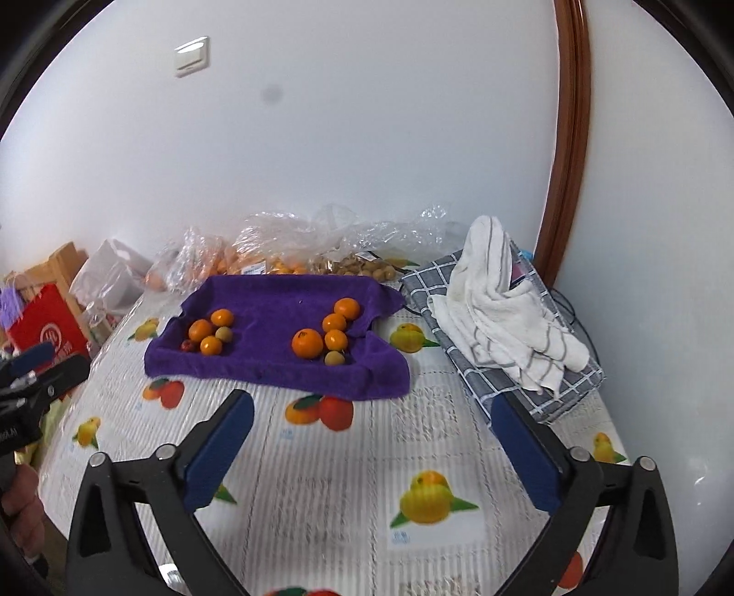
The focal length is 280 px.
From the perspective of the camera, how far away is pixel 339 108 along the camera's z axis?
42.9cm

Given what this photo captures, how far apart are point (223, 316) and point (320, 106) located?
421mm

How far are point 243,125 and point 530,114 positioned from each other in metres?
0.587

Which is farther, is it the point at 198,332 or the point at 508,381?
the point at 198,332

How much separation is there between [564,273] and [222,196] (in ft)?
2.605

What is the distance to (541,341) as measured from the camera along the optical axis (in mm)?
316

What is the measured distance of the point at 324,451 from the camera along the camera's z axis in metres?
0.280

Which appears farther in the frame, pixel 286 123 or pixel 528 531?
pixel 286 123

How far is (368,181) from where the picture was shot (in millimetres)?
521

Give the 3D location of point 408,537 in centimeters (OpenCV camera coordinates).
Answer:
(3.3, 21.1, 20.1)

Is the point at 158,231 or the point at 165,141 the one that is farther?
the point at 158,231

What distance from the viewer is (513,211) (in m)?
0.546

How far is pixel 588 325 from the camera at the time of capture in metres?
0.455

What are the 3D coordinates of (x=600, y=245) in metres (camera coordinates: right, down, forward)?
(0.442, -0.130, 0.405)

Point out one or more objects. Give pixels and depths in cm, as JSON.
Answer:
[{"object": "white towel", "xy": [505, 317], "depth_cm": 33.3}, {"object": "purple towel", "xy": [275, 367], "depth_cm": 33.0}, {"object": "checked cloth", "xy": [569, 390], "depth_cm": 30.1}]

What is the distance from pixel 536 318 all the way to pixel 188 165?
0.733 metres

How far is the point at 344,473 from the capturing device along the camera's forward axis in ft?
0.851

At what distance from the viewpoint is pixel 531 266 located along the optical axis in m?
0.435
